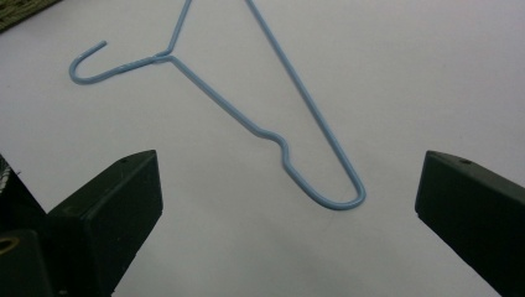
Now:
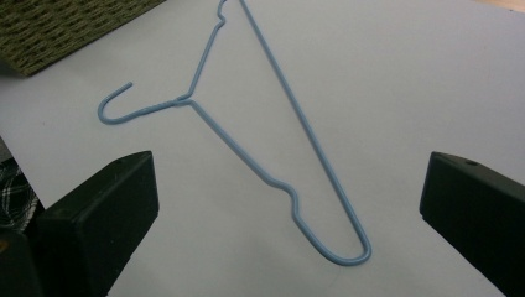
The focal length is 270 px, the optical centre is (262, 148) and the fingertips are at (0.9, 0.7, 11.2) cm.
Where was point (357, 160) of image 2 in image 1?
[348, 108]
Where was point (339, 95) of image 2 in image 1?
[329, 47]
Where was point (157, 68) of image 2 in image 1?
[133, 26]
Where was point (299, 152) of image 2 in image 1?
[287, 103]
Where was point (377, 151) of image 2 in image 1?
[369, 99]
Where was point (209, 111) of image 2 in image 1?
[191, 66]
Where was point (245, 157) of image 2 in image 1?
[231, 110]
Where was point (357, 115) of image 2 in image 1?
[347, 65]
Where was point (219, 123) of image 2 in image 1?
[203, 78]
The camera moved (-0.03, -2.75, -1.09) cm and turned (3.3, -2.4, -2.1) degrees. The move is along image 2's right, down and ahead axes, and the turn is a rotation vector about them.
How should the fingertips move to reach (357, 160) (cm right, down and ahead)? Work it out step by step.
Same point in image 1: (348, 108)
Lens distortion: small
Corrected for the turn = (348, 108) rotated by (-3.3, 2.4, 2.1) degrees = (361, 127)
Parallax in y = 127 - 160 = -33 px
Pixels from centre = 127 - 148 = -21 px
Depth = (focal length * move down - pixels from centre * move ahead) / parallax = (270 * (-2.75) - (-21) * (-1.09)) / (-33) = (-742.5 - 22.89) / (-33) = -765.39 / (-33) = 23.2 cm
Right of the camera = (x - centre x) * depth / focal length = (357 - 262) * 23.2 / 270 = 8.2 cm
Down from the camera = (y - centre y) * depth / focal length = (160 - 148) * 23.2 / 270 = 1.0 cm
Offset = (right, down, depth) - fingertips = (8.2, 1.0, 23.2) - (0.9, 0.7, 11.2) = (7.3, 0.3, 12.0) cm
Would the fingertips close on that exact spot? no
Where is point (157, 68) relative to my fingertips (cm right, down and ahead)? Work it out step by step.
Same point in image 1: (133, 26)
Lens distortion: small
Corrected for the turn = (133, 26) rotated by (-3.3, 2.4, 2.1) degrees = (154, 42)
Parallax in y = 42 - 68 = -26 px
Pixels from centre = 42 - 148 = -106 px
Depth = (focal length * move down - pixels from centre * move ahead) / parallax = (270 * (-2.75) - (-106) * (-1.09)) / (-26) = (-742.5 - 115.54) / (-26) = -858.04 / (-26) = 33.0 cm
Right of the camera = (x - centre x) * depth / focal length = (157 - 262) * 33.0 / 270 = -12.8 cm
Down from the camera = (y - centre y) * depth / focal length = (68 - 148) * 33.0 / 270 = -9.8 cm
Offset = (right, down, depth) - fingertips = (-12.8, -9.8, 33.0) - (0.9, 0.7, 11.2) = (-13.7, -10.5, 21.8) cm
Would the fingertips close on that exact spot? no
